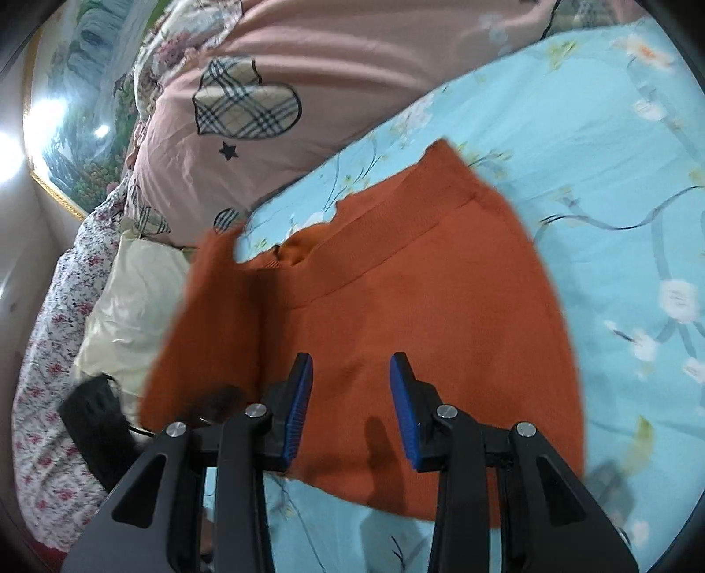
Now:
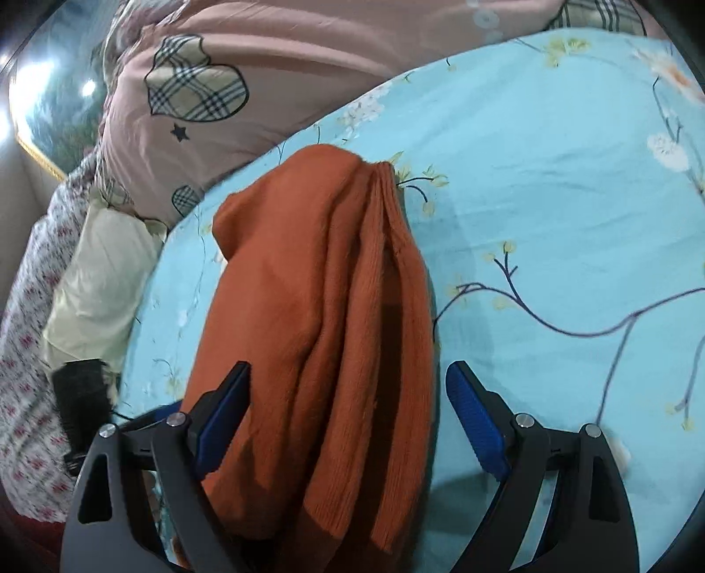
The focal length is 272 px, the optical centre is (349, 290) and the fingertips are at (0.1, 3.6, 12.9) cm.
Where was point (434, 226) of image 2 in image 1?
[509, 186]
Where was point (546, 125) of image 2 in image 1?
[565, 110]
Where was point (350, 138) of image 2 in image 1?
[406, 143]
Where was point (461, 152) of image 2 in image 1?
[512, 136]
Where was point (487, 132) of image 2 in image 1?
[525, 121]
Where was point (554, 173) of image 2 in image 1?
[581, 138]
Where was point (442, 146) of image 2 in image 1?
[496, 134]
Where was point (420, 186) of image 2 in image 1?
[488, 163]
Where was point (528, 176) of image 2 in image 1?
[565, 143]
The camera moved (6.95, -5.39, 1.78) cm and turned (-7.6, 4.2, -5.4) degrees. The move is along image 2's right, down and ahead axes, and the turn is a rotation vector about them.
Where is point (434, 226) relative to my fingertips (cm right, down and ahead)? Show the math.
Same point in image 1: (509, 186)
Lens distortion: too large to triangulate
Estimated depth ≈ 15.4 cm
Right of the camera ≈ 5.1 cm
Down from the camera ≈ -3.8 cm
Offset = (right, down, depth) - fingertips = (5.1, -3.8, 15.4) - (0.1, 3.6, 12.9) = (5.0, -7.4, 2.5) cm
If I closed now, would that point be between the fingertips? no
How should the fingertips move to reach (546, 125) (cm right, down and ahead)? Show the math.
Same point in image 1: (565, 110)
Lens distortion: too large to triangulate
Estimated depth ≈ 11.8 cm
Right of the camera ≈ 13.0 cm
Down from the camera ≈ -10.8 cm
Offset = (right, down, depth) - fingertips = (13.0, -10.8, 11.8) - (0.1, 3.6, 12.9) = (12.9, -14.4, -1.1) cm
If I closed now, would that point be between the fingertips? no
